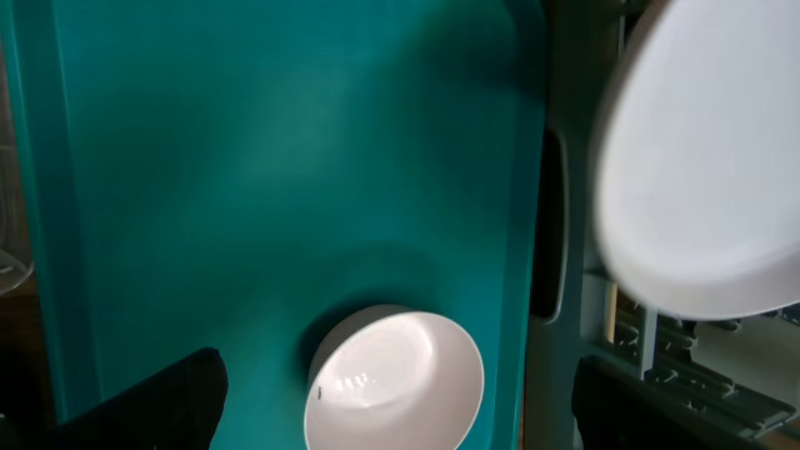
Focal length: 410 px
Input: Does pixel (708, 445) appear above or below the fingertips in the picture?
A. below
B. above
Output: A
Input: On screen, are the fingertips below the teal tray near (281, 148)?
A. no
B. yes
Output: B
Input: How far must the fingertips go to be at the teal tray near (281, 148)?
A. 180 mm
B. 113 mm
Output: A
